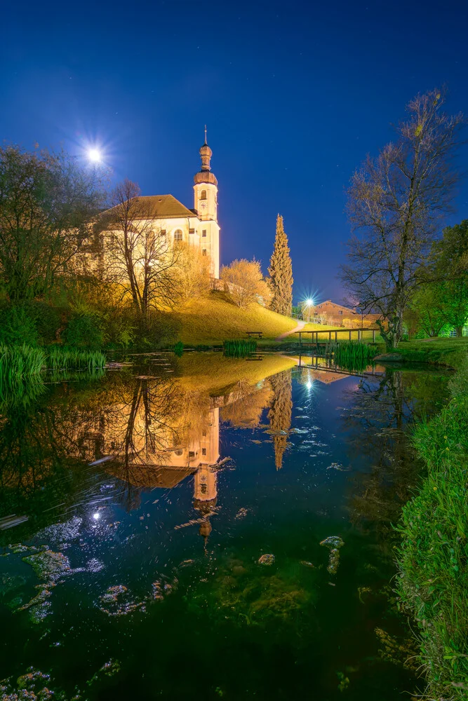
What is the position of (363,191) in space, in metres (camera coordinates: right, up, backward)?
(7.33, 9.01, -19.55)

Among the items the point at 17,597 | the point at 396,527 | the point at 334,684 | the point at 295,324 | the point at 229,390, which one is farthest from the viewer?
the point at 295,324

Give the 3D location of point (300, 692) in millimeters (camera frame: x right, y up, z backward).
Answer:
(345, -1770, -1792)

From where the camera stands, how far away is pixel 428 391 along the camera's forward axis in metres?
10.0

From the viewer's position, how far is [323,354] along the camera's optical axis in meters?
27.9

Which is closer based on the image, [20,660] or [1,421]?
[20,660]

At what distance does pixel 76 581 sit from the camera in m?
2.55

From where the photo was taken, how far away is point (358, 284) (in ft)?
66.1

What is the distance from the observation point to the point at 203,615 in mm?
2262

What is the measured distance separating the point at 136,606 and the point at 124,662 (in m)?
0.40

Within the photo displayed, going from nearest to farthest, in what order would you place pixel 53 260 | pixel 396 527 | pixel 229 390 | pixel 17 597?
1. pixel 17 597
2. pixel 396 527
3. pixel 229 390
4. pixel 53 260

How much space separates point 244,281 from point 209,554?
52.9 metres

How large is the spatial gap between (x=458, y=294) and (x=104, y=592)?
3042cm

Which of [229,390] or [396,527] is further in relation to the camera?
[229,390]

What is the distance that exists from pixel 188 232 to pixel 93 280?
4163cm

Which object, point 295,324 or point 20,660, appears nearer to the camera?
point 20,660

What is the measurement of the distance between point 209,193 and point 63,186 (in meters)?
50.4

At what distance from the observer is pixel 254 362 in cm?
2116

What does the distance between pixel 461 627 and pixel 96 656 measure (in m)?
1.96

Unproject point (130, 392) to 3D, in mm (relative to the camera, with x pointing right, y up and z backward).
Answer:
(-3089, -1250, -10375)

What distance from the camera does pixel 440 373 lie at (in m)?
14.5

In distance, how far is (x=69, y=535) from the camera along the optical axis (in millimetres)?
3186

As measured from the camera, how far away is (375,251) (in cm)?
1992
